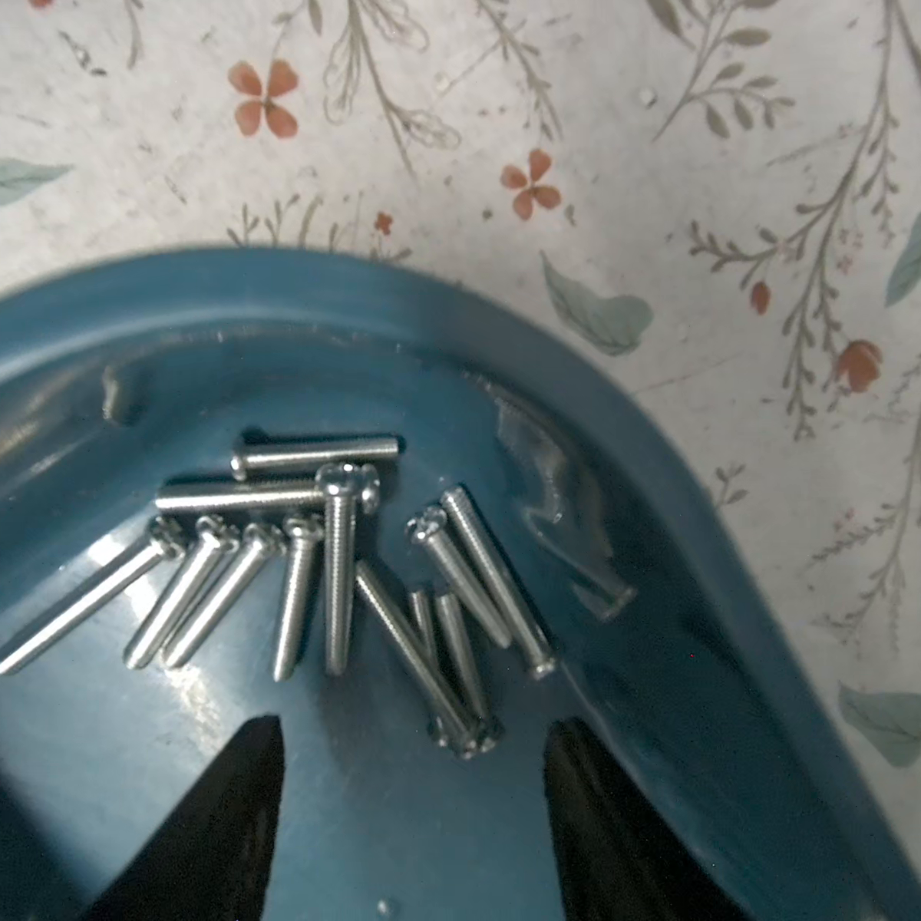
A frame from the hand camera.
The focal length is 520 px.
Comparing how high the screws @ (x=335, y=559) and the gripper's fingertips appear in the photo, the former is higher.
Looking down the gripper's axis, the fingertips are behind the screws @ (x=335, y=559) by 0.8 inches.
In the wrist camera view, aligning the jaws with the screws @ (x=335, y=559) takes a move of 0.7 inches left and 0.9 inches up.
